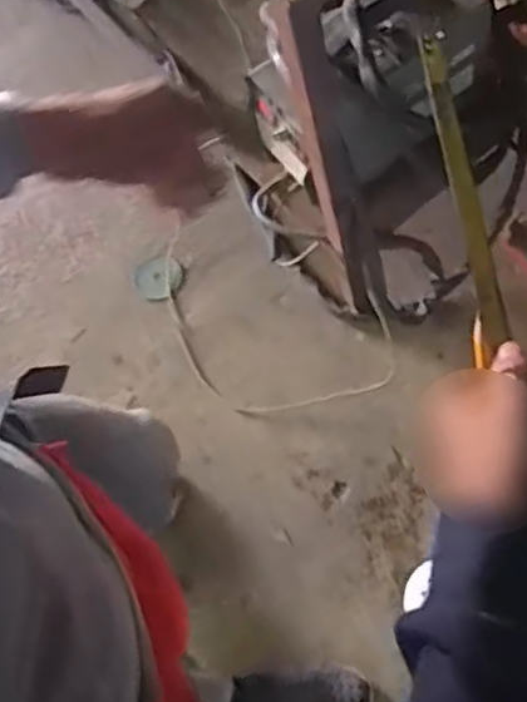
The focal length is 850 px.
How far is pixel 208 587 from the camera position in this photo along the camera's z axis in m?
1.37

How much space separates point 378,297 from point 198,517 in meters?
0.46

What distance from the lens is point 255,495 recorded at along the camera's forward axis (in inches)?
54.48

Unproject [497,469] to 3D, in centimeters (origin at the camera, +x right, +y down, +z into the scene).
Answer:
(11.7, 5.9, 41.6)

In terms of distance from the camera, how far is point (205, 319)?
4.936 feet

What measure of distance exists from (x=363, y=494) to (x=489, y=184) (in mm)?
543

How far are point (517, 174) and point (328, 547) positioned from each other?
0.69 meters

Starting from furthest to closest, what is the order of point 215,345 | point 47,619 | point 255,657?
point 215,345
point 255,657
point 47,619

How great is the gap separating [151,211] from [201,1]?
48.2 cm

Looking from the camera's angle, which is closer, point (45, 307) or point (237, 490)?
point (237, 490)

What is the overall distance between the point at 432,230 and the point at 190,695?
1.12 meters

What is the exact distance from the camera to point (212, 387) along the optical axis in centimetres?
146.8

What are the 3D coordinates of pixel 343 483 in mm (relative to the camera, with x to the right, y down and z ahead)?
(132, 215, 1381)

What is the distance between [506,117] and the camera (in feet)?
4.38

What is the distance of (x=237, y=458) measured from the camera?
4.610 ft

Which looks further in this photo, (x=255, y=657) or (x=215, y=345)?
(x=215, y=345)

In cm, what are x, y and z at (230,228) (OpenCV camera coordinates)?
(-5.7, -22.3, 154.8)

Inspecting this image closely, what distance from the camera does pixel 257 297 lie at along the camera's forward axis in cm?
149.3

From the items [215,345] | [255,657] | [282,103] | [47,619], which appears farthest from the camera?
[215,345]

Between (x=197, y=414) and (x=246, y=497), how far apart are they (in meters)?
0.17

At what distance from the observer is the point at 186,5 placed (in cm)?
175.7

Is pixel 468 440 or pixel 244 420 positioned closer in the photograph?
pixel 468 440

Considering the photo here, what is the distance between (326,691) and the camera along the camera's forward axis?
4.062 feet
